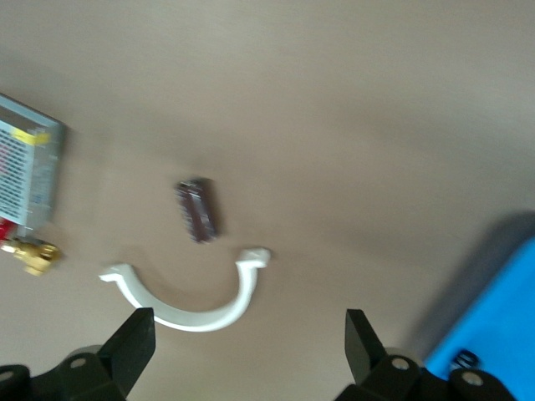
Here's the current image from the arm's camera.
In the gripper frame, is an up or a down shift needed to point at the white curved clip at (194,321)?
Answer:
Go down.
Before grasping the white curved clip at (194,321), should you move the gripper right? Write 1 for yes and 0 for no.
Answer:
0
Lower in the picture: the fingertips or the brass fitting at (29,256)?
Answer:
The fingertips are lower in the picture.
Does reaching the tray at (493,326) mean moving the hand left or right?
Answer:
Right, no doubt.
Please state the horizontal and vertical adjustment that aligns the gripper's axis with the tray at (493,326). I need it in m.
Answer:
Shift 0.249 m right and 0.084 m down.
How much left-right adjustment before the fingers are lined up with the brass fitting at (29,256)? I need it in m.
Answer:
0.276 m left.
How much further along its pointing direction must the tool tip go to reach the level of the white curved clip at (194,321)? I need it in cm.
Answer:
About 21.9 cm.
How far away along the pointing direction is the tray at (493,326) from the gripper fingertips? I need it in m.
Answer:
That'd be 0.174 m.
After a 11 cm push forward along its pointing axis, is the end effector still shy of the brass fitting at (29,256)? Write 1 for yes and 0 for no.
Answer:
1
